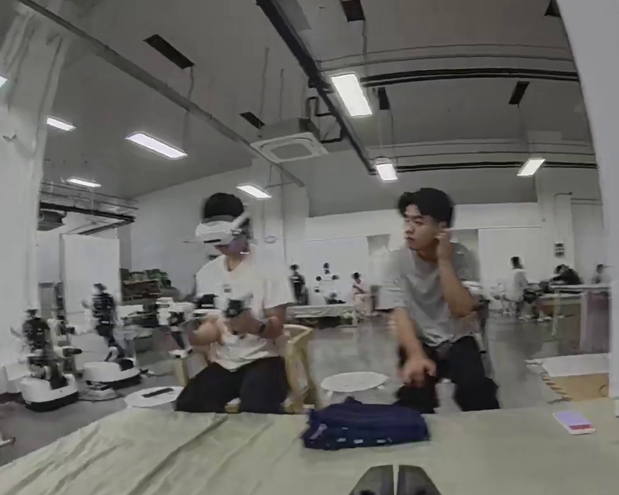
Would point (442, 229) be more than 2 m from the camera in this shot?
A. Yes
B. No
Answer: B. No
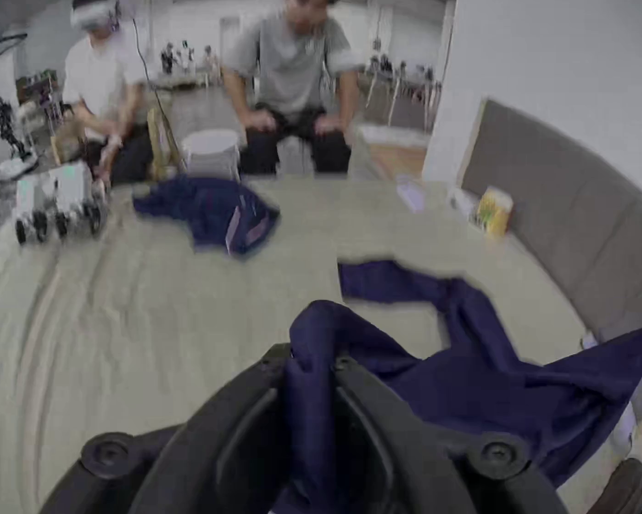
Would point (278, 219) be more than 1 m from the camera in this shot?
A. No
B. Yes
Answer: A. No
